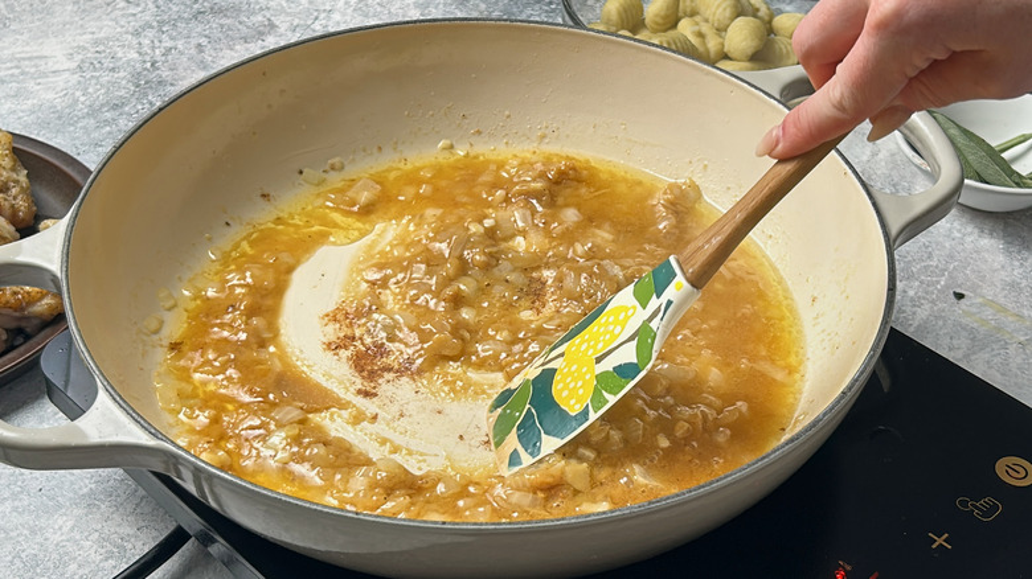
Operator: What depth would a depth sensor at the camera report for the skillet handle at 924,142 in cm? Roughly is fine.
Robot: 57
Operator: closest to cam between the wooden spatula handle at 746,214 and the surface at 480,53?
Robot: wooden spatula handle at 746,214
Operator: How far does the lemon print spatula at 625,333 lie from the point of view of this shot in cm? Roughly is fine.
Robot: 53
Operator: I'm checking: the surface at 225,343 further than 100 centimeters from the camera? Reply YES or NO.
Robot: NO.
